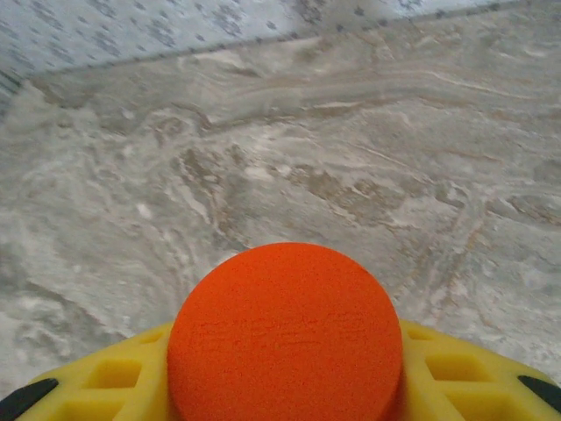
How far back from the lens is the orange bottle at x=285, y=333? Answer: approximately 7.2 centimeters
how far away is point x=177, y=363 from the orange bottle at x=285, y=333 Answer: approximately 2.3 centimeters
How far apart, point to point, are point x=308, y=379 and point x=161, y=66? Answer: approximately 56.6 centimeters
Depth comparison between point x=436, y=328 and point x=308, y=379: which is farther? Answer: point x=436, y=328
I'm trying to figure out how much farther back point x=535, y=176 is than point x=532, y=367. Any idea? Answer: approximately 21.7 centimeters
Please estimate how far point x=535, y=176 lies from point x=436, y=328. Answer: approximately 15.1 centimeters
